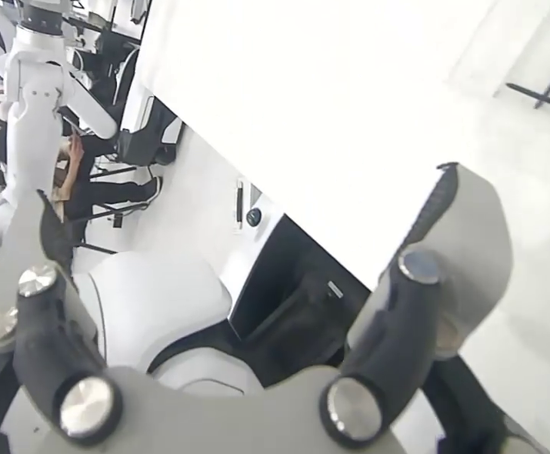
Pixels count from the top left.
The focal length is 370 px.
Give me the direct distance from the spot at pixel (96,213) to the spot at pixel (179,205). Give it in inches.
Close to 25.9in.

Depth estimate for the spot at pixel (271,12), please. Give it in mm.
Somewhere near 346mm.

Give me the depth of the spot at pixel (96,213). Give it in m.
I'd say 2.284m.

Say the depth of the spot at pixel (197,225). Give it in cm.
Estimated at 196.4cm.

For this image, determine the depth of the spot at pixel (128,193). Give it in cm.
The camera is 224.8cm from the spot at pixel (128,193).

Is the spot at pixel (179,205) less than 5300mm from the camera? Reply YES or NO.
YES

